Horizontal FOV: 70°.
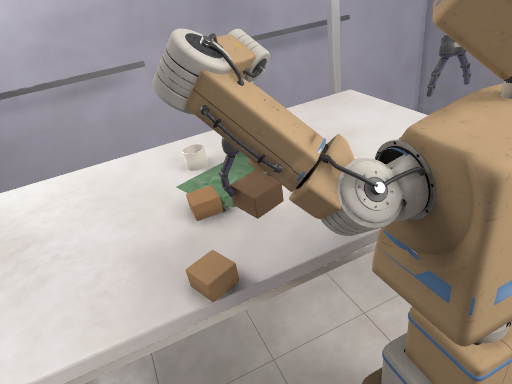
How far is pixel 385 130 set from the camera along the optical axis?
1.529 metres

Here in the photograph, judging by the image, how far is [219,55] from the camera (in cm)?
49.8

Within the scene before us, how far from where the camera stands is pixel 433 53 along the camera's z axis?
3368mm

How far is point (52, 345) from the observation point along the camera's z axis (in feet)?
2.702

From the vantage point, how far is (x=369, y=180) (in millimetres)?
448

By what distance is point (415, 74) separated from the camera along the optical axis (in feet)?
11.661

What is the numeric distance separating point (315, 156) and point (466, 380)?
1.957ft

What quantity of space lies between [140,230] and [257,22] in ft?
6.900

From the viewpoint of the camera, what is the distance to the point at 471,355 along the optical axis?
0.708 m

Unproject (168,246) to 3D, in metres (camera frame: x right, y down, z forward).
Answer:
(-0.255, 0.159, 1.070)

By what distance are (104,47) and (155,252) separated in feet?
6.078

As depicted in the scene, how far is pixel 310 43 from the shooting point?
9.697 feet

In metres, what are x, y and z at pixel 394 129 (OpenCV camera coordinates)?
(0.576, -0.260, 1.525)

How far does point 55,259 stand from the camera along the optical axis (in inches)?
43.00

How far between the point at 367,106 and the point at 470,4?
139.6 cm

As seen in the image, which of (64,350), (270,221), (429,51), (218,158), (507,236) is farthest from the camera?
(429,51)

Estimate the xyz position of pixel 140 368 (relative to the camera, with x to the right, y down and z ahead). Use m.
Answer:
(-0.537, 0.821, 1.706)

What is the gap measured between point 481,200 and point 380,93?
3.344 m

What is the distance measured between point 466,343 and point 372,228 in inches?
9.29

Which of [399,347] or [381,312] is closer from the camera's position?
[399,347]

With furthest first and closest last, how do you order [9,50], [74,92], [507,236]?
[74,92]
[9,50]
[507,236]

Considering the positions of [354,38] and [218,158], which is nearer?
[218,158]

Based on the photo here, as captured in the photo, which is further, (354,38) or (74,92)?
(354,38)
